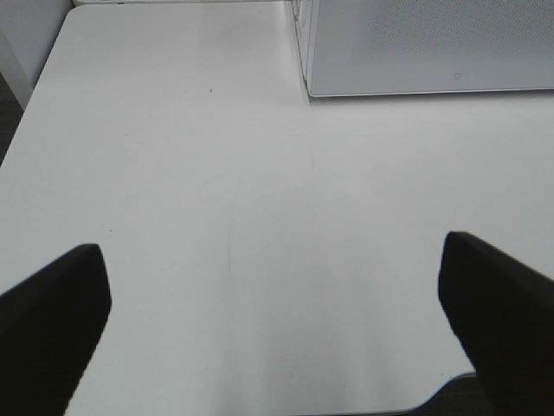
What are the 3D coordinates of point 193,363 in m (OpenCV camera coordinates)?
(-0.066, 0.139, 0.344)

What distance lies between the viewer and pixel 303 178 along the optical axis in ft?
1.532

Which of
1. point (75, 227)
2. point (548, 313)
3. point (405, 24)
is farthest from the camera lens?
point (405, 24)

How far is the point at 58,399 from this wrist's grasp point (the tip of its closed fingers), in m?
0.056

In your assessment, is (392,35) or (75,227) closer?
(75,227)

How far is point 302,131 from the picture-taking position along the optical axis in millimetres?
513

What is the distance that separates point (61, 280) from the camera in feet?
0.321

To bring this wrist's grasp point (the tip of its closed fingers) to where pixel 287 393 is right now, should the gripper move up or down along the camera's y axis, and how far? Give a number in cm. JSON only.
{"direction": "down", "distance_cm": 12.5}

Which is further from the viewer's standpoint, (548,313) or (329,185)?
(329,185)

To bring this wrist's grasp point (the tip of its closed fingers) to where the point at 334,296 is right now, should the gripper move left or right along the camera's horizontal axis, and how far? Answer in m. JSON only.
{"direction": "right", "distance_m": 0.053}

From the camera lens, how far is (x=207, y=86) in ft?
1.856

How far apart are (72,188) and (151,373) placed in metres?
0.220

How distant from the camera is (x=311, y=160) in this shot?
1.586ft

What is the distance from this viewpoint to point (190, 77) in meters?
0.576

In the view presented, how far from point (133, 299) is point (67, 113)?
0.276 metres

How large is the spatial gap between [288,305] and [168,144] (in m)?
0.239

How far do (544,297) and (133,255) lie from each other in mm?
374

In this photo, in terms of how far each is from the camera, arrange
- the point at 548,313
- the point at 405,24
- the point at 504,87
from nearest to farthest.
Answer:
the point at 548,313
the point at 405,24
the point at 504,87

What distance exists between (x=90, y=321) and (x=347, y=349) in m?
0.281

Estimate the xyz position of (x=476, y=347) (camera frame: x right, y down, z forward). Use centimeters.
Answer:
(5.0, 3.9, 10.7)

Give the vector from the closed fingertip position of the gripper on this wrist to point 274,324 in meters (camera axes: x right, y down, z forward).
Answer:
(0.000, 0.083, 0.244)

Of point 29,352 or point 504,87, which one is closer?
point 29,352

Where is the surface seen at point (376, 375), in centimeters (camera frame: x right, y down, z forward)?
(8.0, 14.7, 34.1)

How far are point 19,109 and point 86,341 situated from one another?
582 millimetres

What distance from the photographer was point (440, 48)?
487 mm

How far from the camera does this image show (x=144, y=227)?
1.395 feet

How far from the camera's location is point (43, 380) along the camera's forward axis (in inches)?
3.57
